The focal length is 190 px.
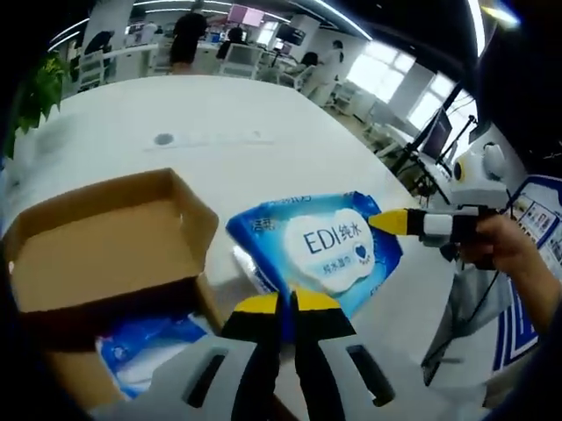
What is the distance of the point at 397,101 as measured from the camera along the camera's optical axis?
3419 millimetres

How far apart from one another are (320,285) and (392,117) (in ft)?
15.797

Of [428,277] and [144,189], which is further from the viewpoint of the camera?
[428,277]

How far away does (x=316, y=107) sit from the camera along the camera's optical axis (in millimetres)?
785

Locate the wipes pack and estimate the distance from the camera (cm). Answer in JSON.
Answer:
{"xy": [322, 247], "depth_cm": 14.6}

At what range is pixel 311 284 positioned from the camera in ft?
0.413

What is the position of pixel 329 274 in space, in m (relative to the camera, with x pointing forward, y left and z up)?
(0.135, -0.032, -0.050)

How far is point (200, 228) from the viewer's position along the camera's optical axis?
114mm

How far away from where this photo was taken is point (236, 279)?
19.2 cm

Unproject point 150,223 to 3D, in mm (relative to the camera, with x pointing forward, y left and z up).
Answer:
(170, 158, -16)

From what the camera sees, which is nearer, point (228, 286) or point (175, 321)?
point (175, 321)

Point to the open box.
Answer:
(105, 241)

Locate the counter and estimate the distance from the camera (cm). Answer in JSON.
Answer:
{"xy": [219, 124], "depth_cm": 37.9}

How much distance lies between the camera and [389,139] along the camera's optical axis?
193.9cm

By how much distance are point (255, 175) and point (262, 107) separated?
35.8 cm

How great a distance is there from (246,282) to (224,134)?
30.6 cm

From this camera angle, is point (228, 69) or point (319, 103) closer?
point (228, 69)

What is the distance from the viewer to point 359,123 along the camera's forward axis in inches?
159.15

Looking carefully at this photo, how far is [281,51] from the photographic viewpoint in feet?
8.424

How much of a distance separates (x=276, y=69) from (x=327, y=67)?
915mm
